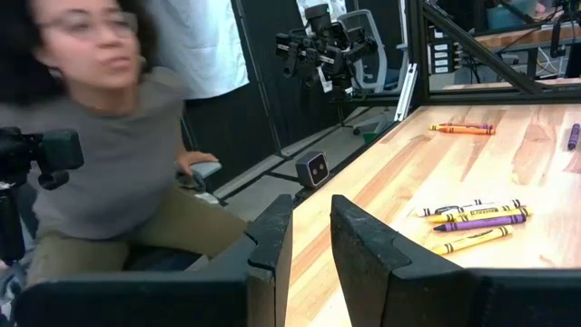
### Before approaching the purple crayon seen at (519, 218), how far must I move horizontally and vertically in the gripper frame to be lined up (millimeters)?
Go 228 millimeters right and 106 millimeters down.

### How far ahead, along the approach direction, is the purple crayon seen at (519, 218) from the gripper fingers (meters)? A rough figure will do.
0.17 meters forward.

